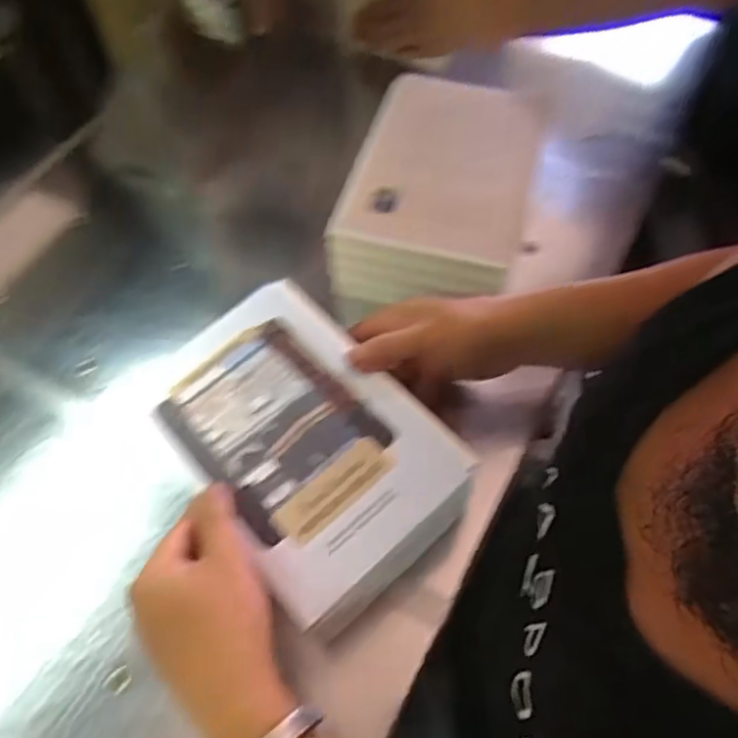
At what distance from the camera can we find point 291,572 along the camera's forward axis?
401mm

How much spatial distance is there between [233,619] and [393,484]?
12.9 cm

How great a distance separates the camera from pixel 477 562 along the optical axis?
0.466m

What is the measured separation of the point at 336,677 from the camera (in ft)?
1.498

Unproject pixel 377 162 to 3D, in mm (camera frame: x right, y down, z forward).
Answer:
(7, -179, 573)

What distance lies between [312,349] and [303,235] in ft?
1.143

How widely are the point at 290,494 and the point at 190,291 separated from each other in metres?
0.423

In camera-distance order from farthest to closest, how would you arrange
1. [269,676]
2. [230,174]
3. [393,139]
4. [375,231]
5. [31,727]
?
1. [230,174]
2. [393,139]
3. [375,231]
4. [31,727]
5. [269,676]

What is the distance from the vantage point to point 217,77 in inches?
24.79

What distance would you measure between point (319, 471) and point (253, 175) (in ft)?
1.361

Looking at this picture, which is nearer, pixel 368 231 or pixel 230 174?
pixel 368 231

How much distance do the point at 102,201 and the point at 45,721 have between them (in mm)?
572

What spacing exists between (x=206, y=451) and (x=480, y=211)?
0.960ft

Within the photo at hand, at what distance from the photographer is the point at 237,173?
71.1 centimetres

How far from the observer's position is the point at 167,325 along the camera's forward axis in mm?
792

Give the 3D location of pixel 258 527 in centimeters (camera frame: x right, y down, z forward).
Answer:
(-7.1, 10.2, 41.7)

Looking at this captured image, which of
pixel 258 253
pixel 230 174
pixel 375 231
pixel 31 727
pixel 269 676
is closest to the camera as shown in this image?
pixel 269 676

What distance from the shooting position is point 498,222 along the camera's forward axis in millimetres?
550

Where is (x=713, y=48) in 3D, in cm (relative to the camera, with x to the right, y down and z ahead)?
(35.5, -33.1, 69.0)

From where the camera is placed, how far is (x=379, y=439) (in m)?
0.438

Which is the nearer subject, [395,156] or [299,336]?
[299,336]

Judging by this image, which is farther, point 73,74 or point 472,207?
point 73,74

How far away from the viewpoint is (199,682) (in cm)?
34.0
